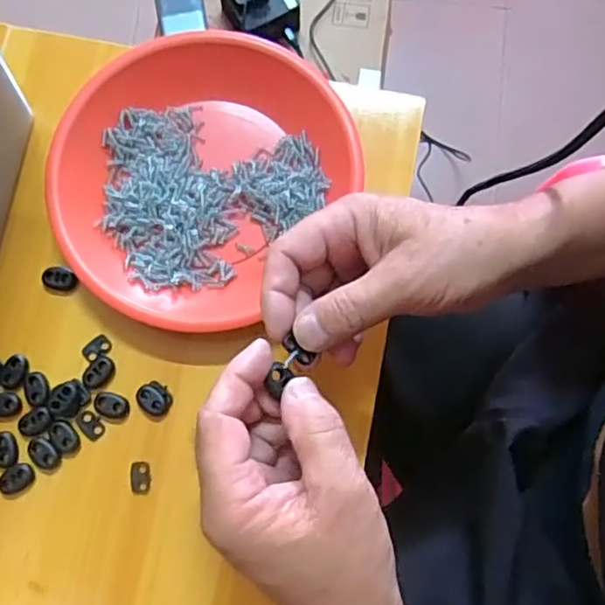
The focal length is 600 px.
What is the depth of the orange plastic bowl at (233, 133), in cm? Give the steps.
Opposite edges: (46, 181), (364, 181)
Actual size ≈ 20.7 cm
Size in pixels = 364 - 46 = 318 px
Distance = focal length × actual size / size in pixels = 600 × 20.7 / 318 = 39.1 cm
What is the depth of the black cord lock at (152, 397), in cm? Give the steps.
Opposite edges: (154, 380), (154, 418)
Actual size ≈ 2.3 cm
Size in pixels = 418 - 380 = 38 px
Distance = focal length × actual size / size in pixels = 600 × 2.3 / 38 = 36.3 cm
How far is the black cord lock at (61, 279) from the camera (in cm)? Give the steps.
Opposite edges: (41, 279), (78, 279)
Actual size ≈ 2.4 cm
Size in pixels = 78 - 41 = 37 px
Distance = focal length × actual size / size in pixels = 600 × 2.4 / 37 = 38.9 cm
